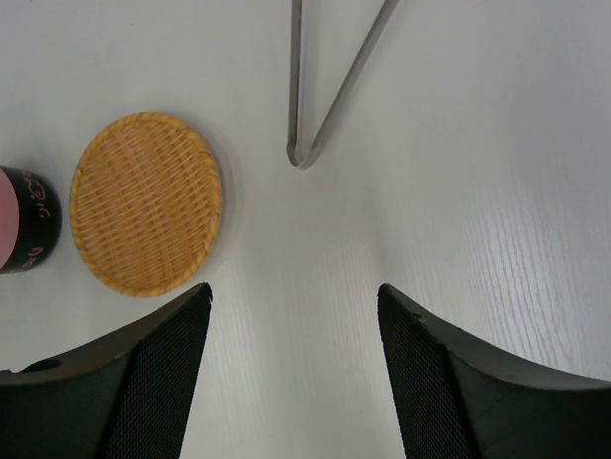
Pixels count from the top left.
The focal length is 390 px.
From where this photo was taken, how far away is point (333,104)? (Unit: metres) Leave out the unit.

0.326

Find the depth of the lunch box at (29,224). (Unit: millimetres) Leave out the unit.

392

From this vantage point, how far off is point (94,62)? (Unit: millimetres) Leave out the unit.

417

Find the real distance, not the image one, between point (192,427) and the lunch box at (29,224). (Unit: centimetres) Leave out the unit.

26.5

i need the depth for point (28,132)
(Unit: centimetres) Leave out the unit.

44.4

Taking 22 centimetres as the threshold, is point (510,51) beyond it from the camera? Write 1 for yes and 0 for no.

1

